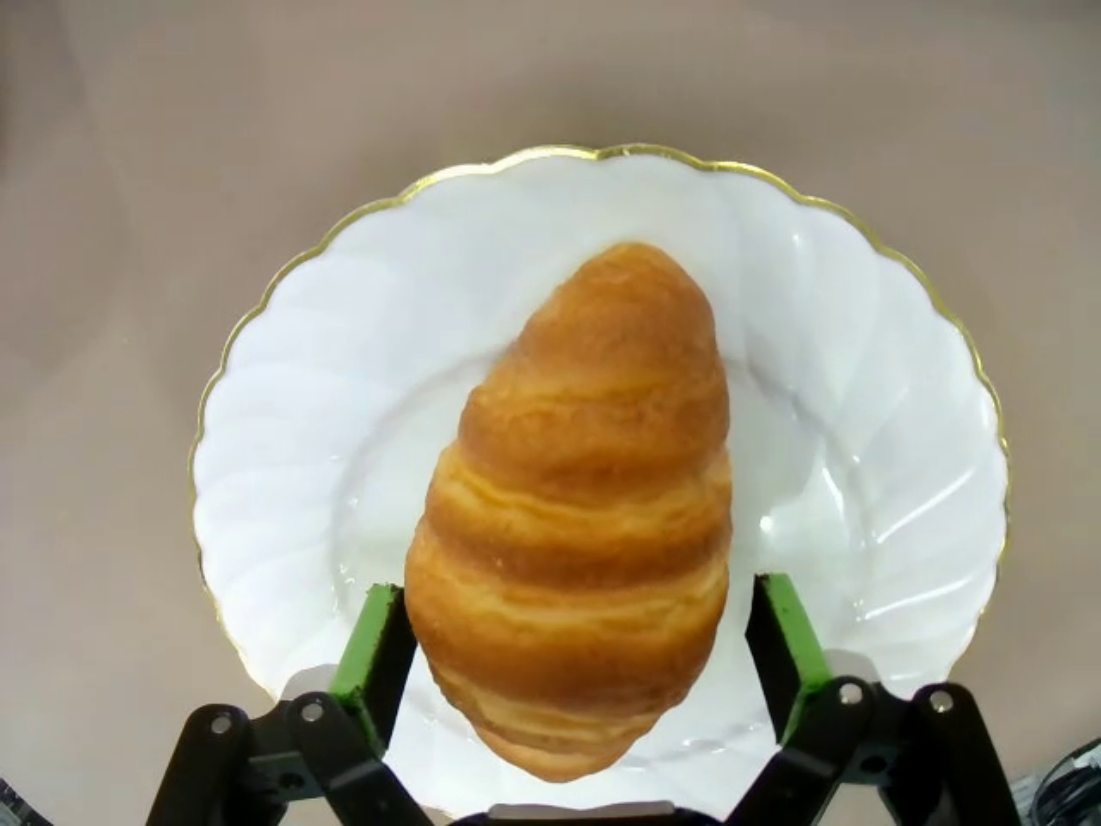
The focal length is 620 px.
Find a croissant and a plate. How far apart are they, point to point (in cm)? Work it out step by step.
Croissant: pixel (572, 546), depth ≈ 10.6 cm
Plate: pixel (869, 451), depth ≈ 13.1 cm
Difference across the image ≈ 7.2 cm
Depth difference = 13.1 − 10.6 = 2.5 cm
Distance = √(difference across the image² + depth difference²) = √(7.2² + 2.5²) = 7.6 cm
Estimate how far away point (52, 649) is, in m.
0.213
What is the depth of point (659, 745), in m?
0.182
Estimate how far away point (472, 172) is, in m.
0.110
